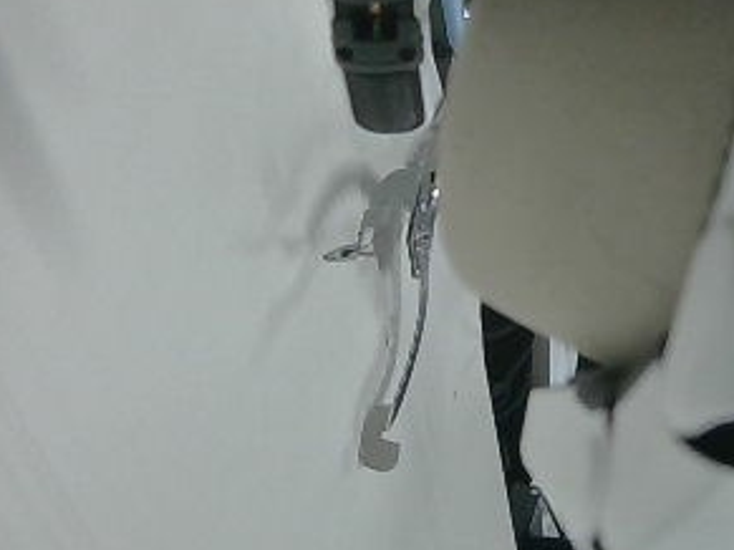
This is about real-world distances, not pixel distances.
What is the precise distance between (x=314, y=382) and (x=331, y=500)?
0.071m

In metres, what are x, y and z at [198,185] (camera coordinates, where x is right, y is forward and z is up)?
(-0.062, 0.440, 0.033)

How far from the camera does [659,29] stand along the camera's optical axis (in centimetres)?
9.2

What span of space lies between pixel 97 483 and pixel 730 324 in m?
0.343

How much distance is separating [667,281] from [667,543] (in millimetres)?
22

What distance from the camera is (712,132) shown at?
9.0 centimetres

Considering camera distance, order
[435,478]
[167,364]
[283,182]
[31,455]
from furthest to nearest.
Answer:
1. [435,478]
2. [283,182]
3. [167,364]
4. [31,455]

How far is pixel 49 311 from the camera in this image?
36.7 cm

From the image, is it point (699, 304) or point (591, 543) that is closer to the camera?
point (699, 304)

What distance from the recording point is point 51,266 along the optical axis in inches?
14.39

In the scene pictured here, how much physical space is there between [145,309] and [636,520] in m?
0.333

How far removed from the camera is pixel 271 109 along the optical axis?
48.8cm

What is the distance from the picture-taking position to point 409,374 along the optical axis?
654mm

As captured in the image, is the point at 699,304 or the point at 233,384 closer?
the point at 699,304

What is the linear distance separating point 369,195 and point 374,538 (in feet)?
0.638

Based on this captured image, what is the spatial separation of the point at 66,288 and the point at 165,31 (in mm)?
98

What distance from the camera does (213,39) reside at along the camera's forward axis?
43.9cm

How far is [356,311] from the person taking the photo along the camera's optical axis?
601 mm

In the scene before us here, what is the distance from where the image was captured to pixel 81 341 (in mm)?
383

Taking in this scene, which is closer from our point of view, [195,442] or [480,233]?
[480,233]

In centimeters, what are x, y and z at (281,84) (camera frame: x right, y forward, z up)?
(-3.6, 49.6, 8.1)

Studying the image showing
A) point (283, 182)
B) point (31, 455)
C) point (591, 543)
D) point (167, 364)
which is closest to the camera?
point (591, 543)

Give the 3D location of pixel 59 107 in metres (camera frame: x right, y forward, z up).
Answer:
(-0.092, 0.360, 0.051)
